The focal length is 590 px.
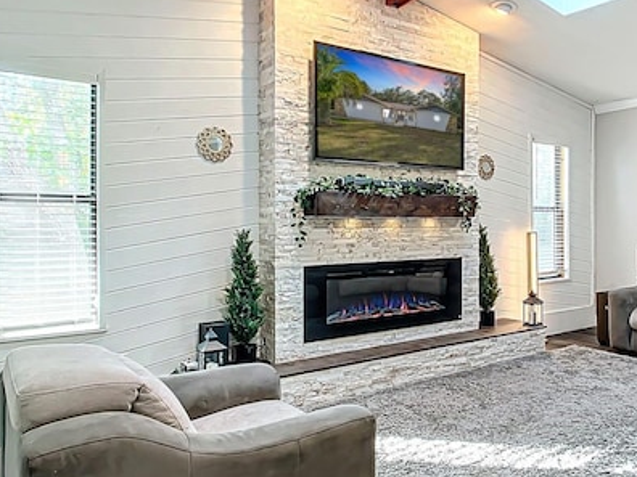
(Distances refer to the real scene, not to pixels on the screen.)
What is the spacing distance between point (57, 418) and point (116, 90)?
294cm

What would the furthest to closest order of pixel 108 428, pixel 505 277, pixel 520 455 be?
pixel 505 277, pixel 520 455, pixel 108 428

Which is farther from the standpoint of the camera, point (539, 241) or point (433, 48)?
point (539, 241)

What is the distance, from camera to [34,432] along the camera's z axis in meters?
1.77

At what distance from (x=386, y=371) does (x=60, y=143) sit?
2.89 meters

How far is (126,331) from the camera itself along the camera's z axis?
4369mm

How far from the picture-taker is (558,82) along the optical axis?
645cm

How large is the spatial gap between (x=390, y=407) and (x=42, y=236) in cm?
260

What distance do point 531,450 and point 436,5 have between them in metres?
3.80

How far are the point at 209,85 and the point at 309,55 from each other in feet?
2.65

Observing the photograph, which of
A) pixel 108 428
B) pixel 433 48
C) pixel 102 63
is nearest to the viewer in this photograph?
pixel 108 428

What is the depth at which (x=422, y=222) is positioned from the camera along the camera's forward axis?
17.3ft

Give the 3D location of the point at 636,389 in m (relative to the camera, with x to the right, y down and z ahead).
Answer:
(2.49, 1.19, 4.41)

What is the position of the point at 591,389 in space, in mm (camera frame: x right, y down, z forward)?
(2129, 1180, 4437)

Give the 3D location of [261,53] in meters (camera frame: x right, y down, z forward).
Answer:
(-0.45, -1.49, 4.72)

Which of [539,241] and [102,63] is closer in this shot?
[102,63]

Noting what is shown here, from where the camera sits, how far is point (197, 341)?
4628 millimetres

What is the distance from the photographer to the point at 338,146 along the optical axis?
15.7 ft

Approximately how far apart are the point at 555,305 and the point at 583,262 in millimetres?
730

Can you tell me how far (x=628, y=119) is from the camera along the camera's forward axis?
6.64 m

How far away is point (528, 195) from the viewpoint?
21.1ft

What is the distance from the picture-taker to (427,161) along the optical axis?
5.22 metres

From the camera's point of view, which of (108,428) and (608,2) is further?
(608,2)
